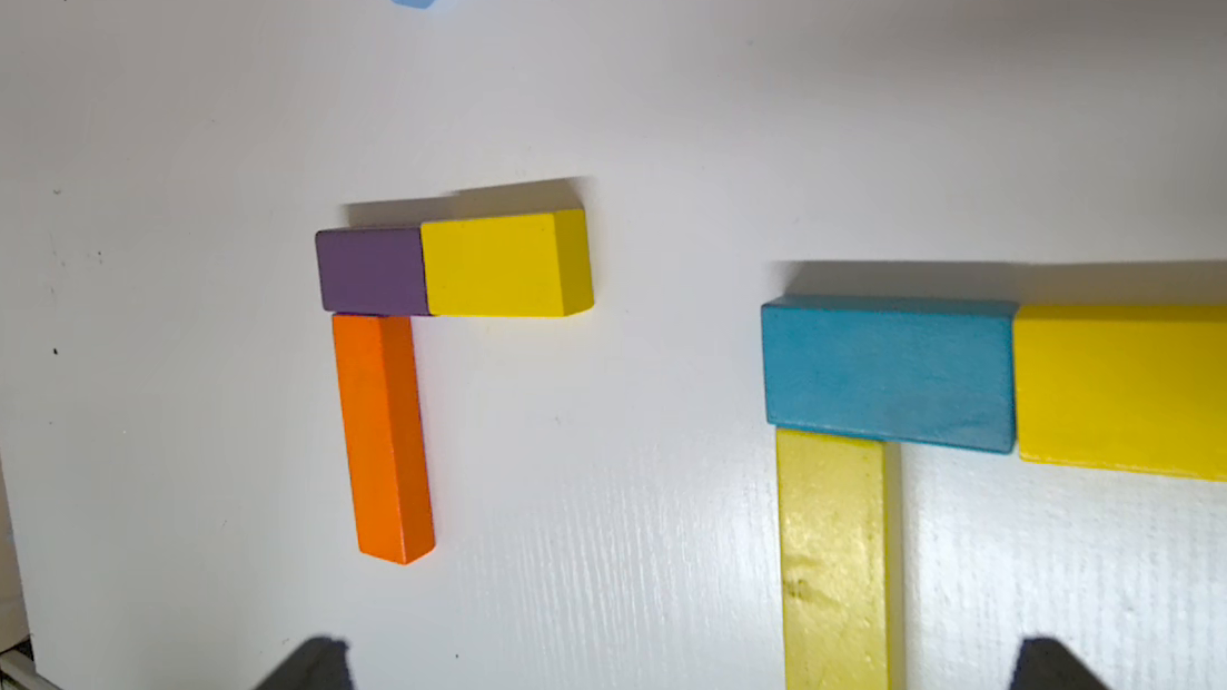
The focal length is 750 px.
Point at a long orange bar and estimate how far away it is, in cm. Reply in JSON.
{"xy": [375, 348], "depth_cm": 26.9}
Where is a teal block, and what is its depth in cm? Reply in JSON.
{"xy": [872, 367], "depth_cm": 17.4}
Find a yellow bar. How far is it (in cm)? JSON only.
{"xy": [1184, 391], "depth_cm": 14.4}
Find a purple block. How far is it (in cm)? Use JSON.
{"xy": [367, 260], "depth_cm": 26.6}
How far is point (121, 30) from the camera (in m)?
0.354
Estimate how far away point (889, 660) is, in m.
0.185
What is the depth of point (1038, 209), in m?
0.165
